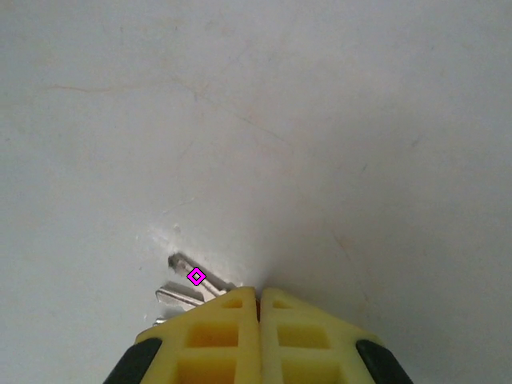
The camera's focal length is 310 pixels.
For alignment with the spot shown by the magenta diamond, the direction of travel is left.
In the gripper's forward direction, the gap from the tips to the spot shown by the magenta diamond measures 0.5 inches.
